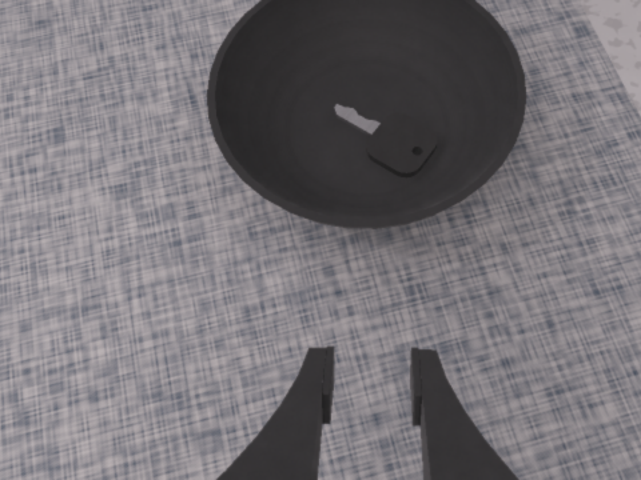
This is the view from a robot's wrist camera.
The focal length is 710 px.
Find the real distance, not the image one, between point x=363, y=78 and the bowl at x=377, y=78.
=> The vector from point x=363, y=78 to the bowl at x=377, y=78 has a length of 0.2in.
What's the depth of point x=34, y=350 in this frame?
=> The estimated depth of point x=34, y=350 from the camera is 10.1in.
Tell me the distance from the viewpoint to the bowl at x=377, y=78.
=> The scene depth at the bowl at x=377, y=78 is 11.5in.
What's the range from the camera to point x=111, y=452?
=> In this image, the depth of point x=111, y=452 is roughly 9.4in.
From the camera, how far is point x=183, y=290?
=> In this image, the depth of point x=183, y=290 is roughly 10.3in.
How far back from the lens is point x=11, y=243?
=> In this image, the depth of point x=11, y=243 is roughly 10.9in.
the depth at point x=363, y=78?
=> The range from the camera to point x=363, y=78 is 11.5in.
